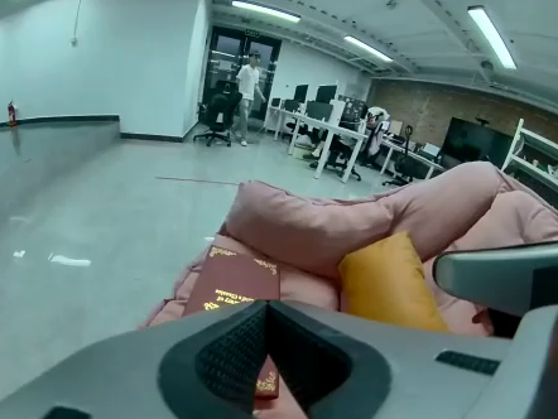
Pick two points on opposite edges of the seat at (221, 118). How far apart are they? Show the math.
Real size ≈ 44.8 cm
Endpoints: (203, 114), (233, 121)
Size in the image = √((233 - 203)² + (121 - 114)²) = 31 px
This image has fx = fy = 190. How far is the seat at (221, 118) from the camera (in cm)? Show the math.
Distance = focal length × real size / size in the image = 190 × 44.8 / 31 = 274.6 cm
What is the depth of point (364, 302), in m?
0.280
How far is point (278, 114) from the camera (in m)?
4.686
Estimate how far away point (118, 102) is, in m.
2.219
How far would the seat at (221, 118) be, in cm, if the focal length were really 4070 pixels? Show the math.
Distance = focal length × real size / size in the image = 4070 × 44.8 / 31 = 5881.8 cm
